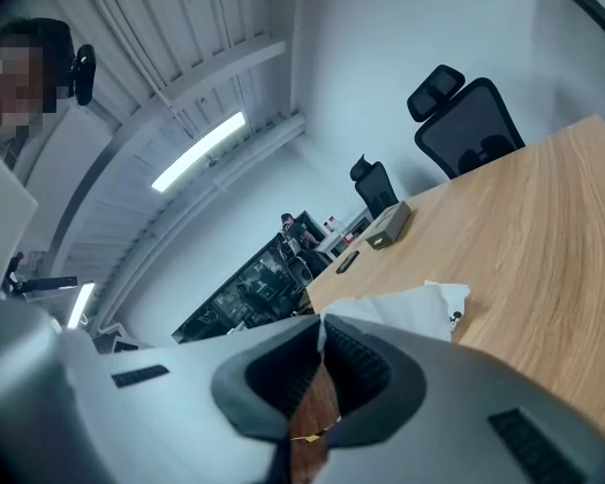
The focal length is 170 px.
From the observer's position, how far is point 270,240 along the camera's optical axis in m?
2.993

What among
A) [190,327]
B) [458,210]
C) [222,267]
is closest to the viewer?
[458,210]

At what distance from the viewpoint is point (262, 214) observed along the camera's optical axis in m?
2.975

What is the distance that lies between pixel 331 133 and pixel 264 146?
101.8cm

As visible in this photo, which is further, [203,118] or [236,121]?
[203,118]

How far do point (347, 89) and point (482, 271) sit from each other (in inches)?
79.33

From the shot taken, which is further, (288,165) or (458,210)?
(288,165)

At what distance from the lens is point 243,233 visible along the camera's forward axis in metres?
2.957

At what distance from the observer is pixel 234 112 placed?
1497 millimetres

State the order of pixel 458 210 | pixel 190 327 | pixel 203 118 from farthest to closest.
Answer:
pixel 203 118 → pixel 190 327 → pixel 458 210

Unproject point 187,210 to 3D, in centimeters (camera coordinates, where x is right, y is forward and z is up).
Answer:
(-175.0, 239.8, 45.6)

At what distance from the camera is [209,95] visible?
1566 mm

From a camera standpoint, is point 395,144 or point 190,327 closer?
point 190,327

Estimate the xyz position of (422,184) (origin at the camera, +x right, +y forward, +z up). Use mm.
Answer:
(1286, 1559, 612)

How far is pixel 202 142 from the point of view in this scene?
4.977 feet

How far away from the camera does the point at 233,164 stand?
2.374 meters

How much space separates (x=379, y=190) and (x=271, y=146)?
1.878 m

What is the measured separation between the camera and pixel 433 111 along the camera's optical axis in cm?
63.5

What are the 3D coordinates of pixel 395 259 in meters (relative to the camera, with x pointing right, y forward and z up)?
(0.292, 0.500, -0.059)

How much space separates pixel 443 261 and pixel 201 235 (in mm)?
3340

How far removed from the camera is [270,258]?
3056 mm

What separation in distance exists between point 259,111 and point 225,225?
1.989m

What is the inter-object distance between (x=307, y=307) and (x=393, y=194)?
80.61 inches
